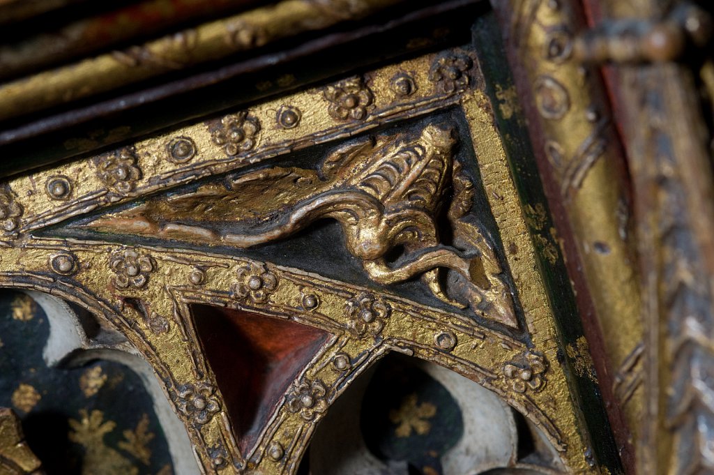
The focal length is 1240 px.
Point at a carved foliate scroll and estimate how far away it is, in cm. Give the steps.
Position in the image: (363, 209)
Edge pixels: (88, 224), (477, 227)
Size in pixels = sqrt((477 - 88)**2 + (227 - 224)**2) = 389 px
Physical size ~ 10.0 cm
Depth = focal length * physical size / size in pixels = 1240 * 10.0 / 389 = 31.9 cm
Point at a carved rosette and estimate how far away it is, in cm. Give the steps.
Position in the image: (237, 132)
Edge pixels: (216, 144), (259, 121)
Size in pixels = sqrt((259 - 216)**2 + (144 - 121)**2) = 49 px
Physical size ~ 1.2 cm
Depth = focal length * physical size / size in pixels = 1240 * 1.2 / 49 = 30.4 cm
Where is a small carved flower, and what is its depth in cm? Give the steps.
Position in the image: (348, 99)
Edge pixels: (325, 98), (373, 97)
Size in pixels = sqrt((373 - 325)**2 + (98 - 97)**2) = 48 px
Physical size ~ 1.2 cm
Depth = focal length * physical size / size in pixels = 1240 * 1.2 / 48 = 31.0 cm
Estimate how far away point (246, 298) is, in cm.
32.6
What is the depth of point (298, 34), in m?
0.281
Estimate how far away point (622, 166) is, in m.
0.271
